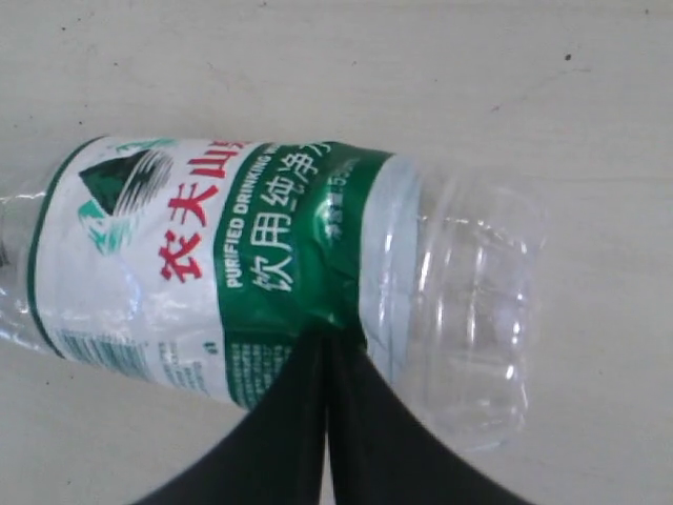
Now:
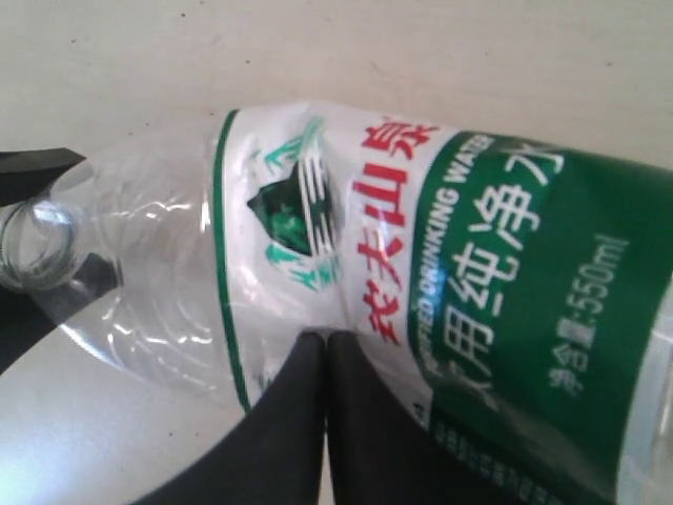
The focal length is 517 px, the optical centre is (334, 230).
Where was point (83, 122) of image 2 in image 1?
out of view
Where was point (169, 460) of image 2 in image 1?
[38, 413]
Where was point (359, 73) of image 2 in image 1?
[191, 78]
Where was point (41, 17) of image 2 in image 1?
out of view
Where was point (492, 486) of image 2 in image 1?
on the gripper
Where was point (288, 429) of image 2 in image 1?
on the gripper
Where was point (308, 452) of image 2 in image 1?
on the gripper
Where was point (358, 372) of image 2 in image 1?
on the gripper
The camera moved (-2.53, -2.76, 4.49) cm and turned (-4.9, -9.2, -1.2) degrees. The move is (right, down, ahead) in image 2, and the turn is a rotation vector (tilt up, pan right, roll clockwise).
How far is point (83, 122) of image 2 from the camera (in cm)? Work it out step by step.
Match in image 1: out of view, so can't triangulate
Estimated depth: about 18.7 cm
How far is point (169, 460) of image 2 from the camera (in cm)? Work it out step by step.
Match in image 1: (38, 413)
Lens distortion: small
Without the rotation = (38, 413) rotated by (4.9, 9.2, 1.2) degrees = (142, 349)
Disparity in y = 349 - 460 = -111 px
Pixels from centre = 349 - 230 = 119 px
Depth = (focal length * move down - pixels from centre * move ahead) / disparity = (517 * (-2.76) - 119 * 4.49) / (-111) = (-1426.92 - 534.31) / (-111) = -1961.23 / (-111) = 17.7 cm
